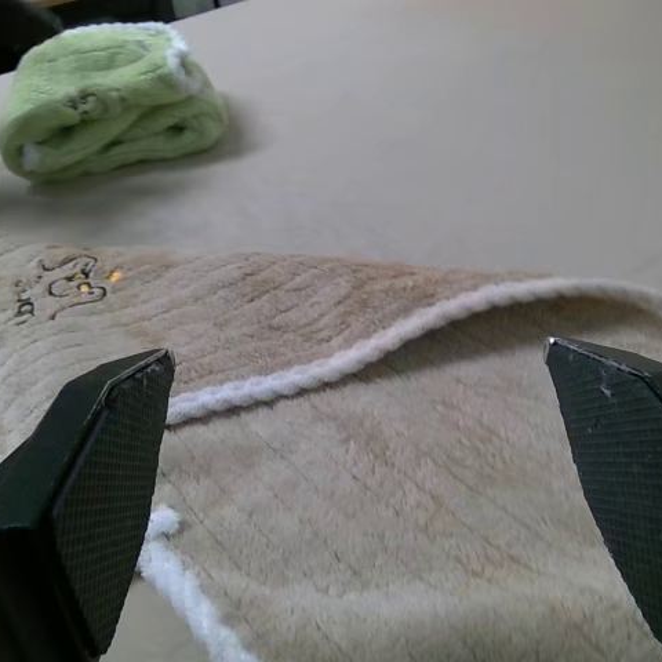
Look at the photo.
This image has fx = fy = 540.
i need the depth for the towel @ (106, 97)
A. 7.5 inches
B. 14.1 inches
B
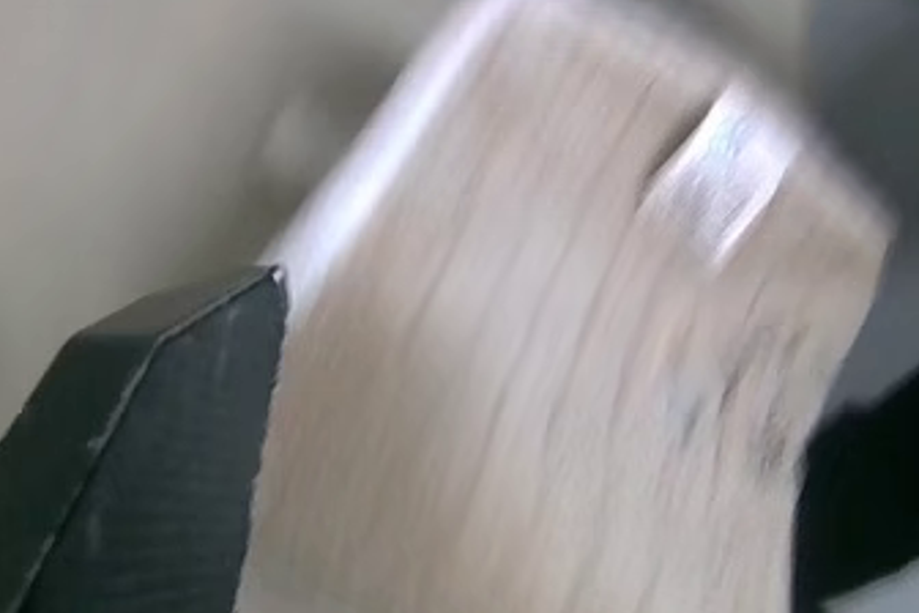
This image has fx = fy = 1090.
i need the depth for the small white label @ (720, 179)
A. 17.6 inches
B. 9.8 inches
B
